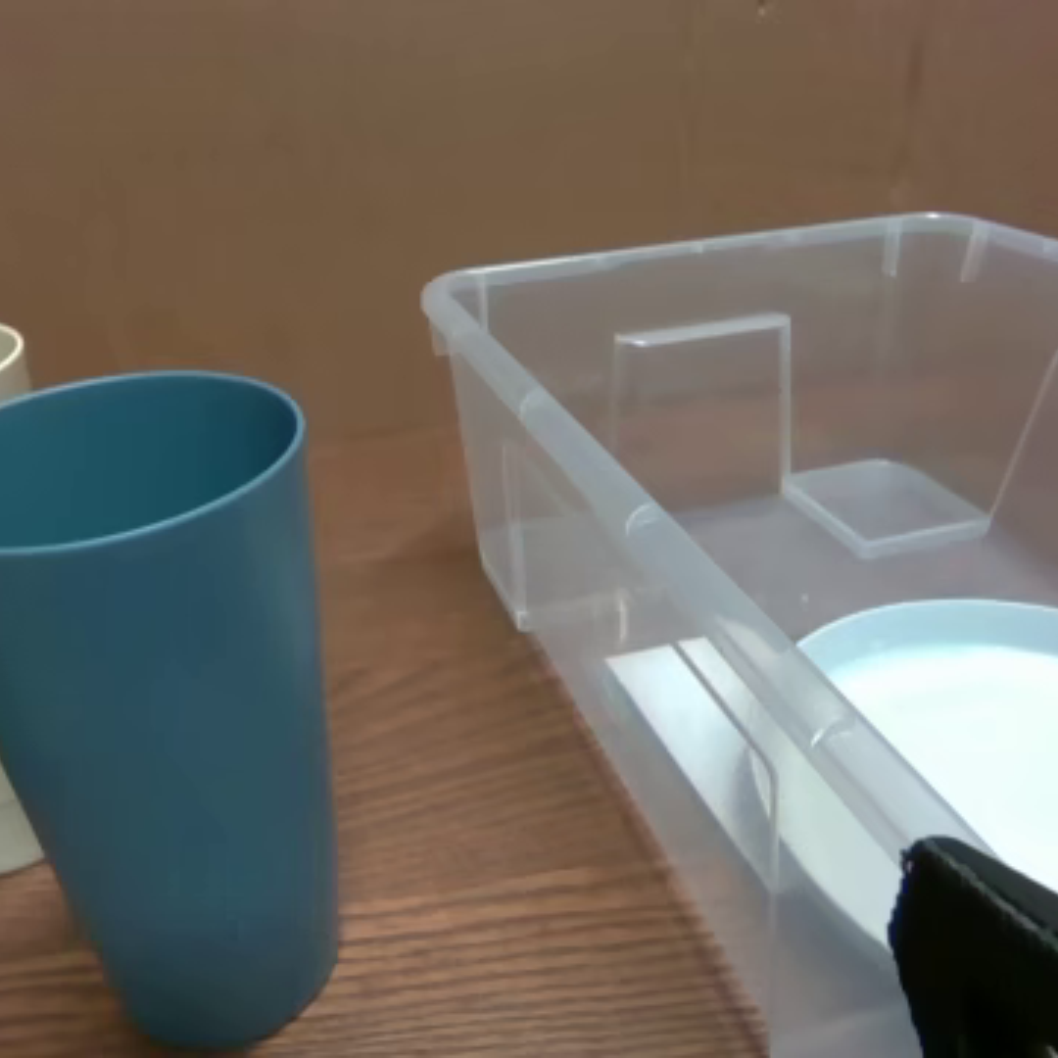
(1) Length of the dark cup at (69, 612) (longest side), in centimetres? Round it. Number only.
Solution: 18
